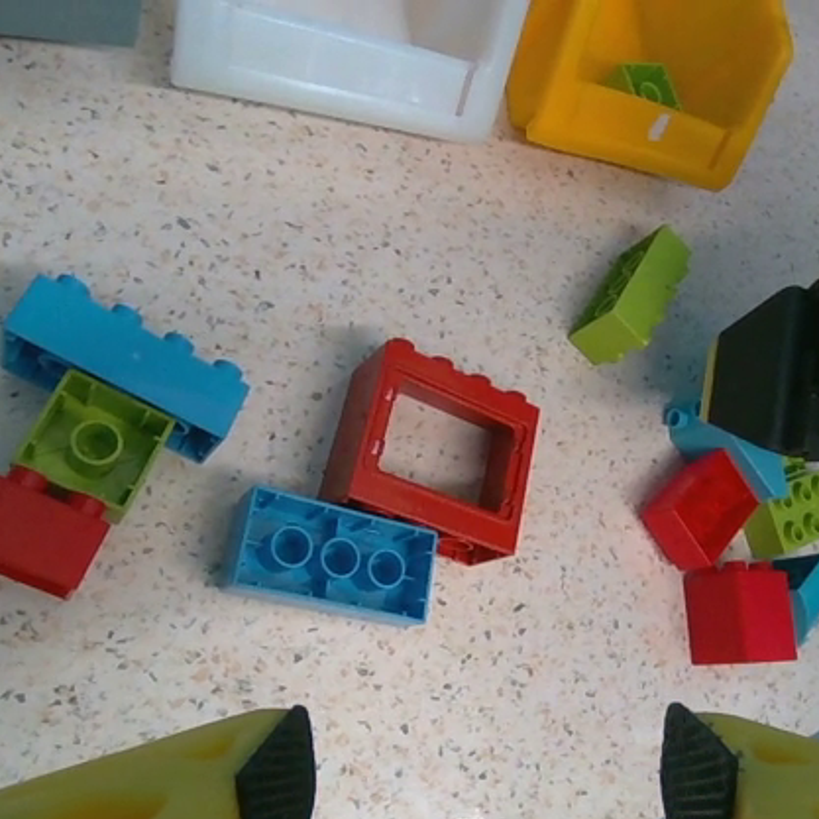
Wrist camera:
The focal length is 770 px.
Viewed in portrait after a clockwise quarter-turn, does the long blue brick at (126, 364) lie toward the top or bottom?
Top
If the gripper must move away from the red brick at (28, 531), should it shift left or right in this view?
Right
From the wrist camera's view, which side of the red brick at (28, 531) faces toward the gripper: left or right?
Right
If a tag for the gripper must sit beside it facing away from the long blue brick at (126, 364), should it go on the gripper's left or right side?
Right
